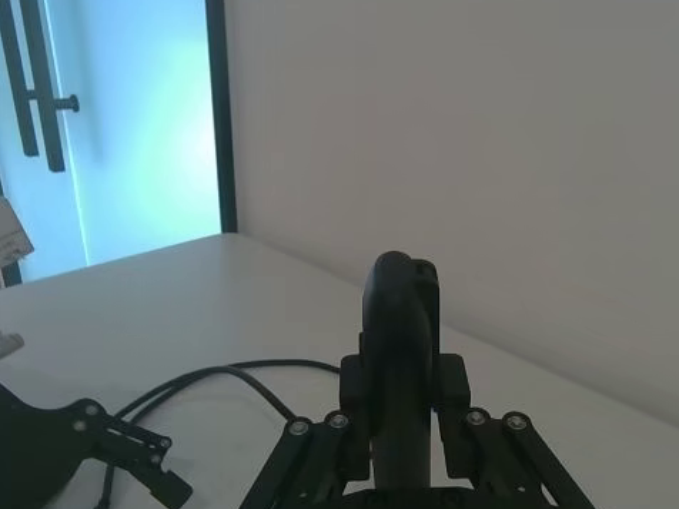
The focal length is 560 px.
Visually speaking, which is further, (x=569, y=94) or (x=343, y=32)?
(x=343, y=32)

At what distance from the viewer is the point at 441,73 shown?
51.1 centimetres

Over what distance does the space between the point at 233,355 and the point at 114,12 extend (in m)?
0.706

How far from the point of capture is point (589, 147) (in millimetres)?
429

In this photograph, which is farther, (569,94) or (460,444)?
(569,94)

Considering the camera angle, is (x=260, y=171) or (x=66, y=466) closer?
(x=66, y=466)

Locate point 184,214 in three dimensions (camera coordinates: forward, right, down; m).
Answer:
(0.938, -0.252, -0.066)

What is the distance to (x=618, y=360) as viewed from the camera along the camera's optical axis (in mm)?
458

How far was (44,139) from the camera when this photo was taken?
1.213 meters

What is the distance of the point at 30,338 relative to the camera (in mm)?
512

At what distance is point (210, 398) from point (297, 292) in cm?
20.8

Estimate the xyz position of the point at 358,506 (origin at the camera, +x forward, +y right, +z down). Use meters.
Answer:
(0.110, 0.004, 0.050)

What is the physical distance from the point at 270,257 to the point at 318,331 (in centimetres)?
20.0

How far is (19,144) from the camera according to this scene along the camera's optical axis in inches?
58.58

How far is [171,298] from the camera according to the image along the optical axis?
0.600 meters

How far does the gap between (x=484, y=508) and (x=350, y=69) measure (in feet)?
1.782

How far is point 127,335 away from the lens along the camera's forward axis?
0.526 m

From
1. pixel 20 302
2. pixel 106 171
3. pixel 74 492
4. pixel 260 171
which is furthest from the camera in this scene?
pixel 106 171

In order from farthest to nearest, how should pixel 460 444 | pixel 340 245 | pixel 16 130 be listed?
pixel 16 130, pixel 340 245, pixel 460 444

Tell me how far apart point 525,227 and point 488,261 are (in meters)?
0.055

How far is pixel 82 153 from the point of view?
1192mm

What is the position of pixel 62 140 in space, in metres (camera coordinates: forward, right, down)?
(1.225, -0.587, -0.242)

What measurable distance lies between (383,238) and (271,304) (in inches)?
5.56
